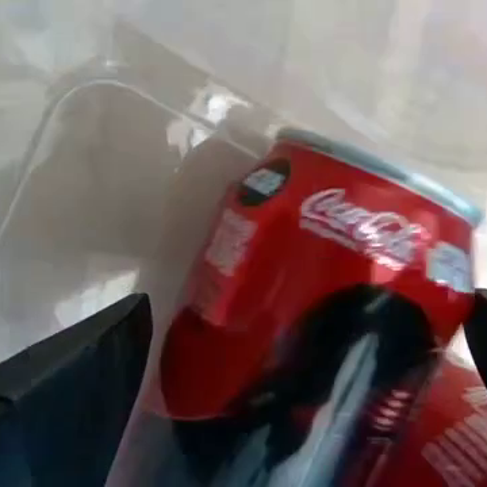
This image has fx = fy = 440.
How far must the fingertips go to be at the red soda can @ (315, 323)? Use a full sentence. Distance from the claw tips to the red soda can @ (315, 323) is estimated at 2.8cm.
